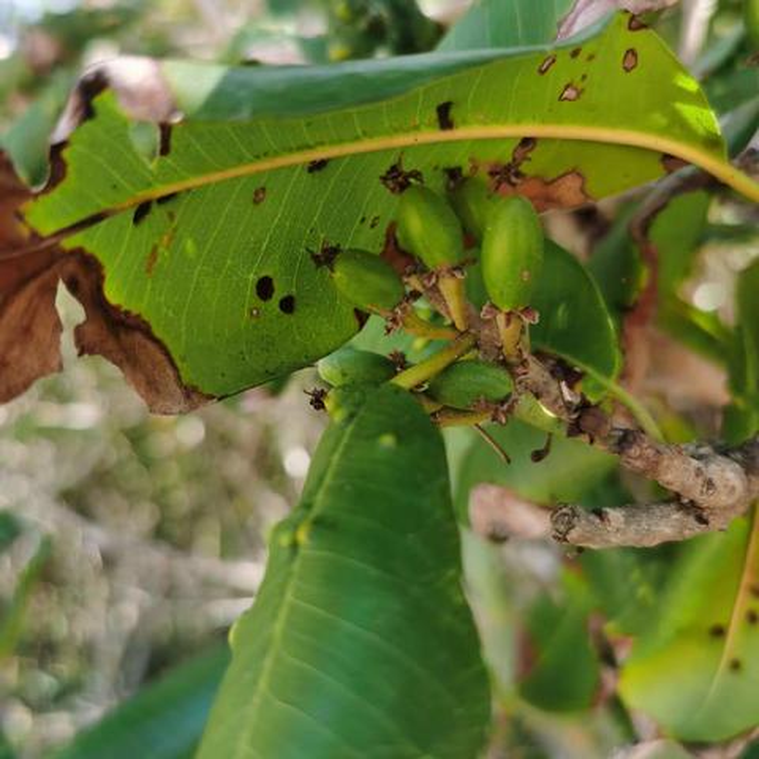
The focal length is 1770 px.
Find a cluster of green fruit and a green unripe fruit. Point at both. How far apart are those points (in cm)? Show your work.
Cluster of green fruit: pixel (449, 279), depth: about 24.0 cm
Green unripe fruit: pixel (511, 253), depth: about 23.4 cm
Gap in the image plane: about 0.8 cm
Depth gap = 24.0 - 23.4 = 0.6 cm
Distance = sqrt(gap in the image plane^2 + depth gap^2) = sqrt(0.8^2 + 0.6^2) = 1.0 cm
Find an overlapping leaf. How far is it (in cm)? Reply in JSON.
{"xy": [320, 181], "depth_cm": 25.3}
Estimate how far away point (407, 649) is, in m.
0.208
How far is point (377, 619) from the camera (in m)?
0.209
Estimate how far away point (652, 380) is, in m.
0.355
